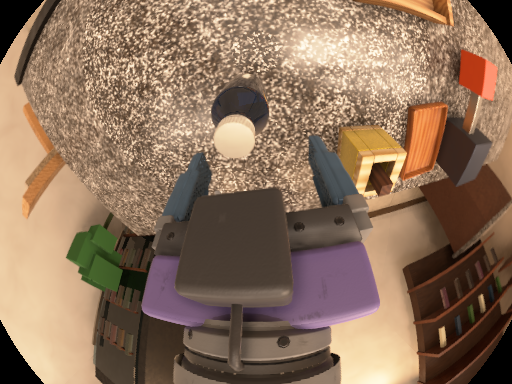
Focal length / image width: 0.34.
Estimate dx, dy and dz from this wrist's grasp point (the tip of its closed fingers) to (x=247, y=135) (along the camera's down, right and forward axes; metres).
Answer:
(-0.011, -0.007, -0.026)

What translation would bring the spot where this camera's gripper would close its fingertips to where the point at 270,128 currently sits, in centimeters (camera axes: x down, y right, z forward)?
(-8.7, 2.7, 15.5)

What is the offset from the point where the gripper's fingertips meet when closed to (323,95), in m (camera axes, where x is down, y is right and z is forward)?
(-0.138, 0.119, 0.102)

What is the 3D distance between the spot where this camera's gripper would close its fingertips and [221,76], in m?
0.186

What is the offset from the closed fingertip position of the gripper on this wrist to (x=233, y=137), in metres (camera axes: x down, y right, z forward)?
(-0.010, -0.018, -0.025)

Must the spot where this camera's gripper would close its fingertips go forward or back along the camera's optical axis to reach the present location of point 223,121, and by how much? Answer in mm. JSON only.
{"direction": "back", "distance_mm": 26}

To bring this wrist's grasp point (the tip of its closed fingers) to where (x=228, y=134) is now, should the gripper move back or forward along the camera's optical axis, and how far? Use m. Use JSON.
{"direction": "back", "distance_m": 0.027}

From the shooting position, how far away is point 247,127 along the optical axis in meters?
0.124

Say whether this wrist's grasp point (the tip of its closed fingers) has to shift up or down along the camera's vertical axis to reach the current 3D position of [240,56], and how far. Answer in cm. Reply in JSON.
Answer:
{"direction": "up", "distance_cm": 18.0}

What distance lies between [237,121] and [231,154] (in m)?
0.030

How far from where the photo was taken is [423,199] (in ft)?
5.591

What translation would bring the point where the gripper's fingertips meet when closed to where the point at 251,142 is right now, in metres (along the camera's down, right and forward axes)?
(-0.006, -0.004, -0.021)

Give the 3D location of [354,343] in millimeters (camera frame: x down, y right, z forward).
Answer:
(1503, 977, 1031)

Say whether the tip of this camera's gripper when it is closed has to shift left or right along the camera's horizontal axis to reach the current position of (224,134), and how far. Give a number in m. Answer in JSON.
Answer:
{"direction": "left", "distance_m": 0.025}

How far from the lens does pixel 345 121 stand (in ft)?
0.950

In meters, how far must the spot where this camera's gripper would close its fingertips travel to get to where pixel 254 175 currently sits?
0.241

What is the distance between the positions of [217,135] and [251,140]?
0.089ft

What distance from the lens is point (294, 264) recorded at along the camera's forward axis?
0.057 meters

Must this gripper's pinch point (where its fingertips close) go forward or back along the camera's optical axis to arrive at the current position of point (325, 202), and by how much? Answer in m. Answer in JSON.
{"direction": "back", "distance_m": 0.040}

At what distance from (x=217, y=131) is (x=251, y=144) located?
2.9 cm
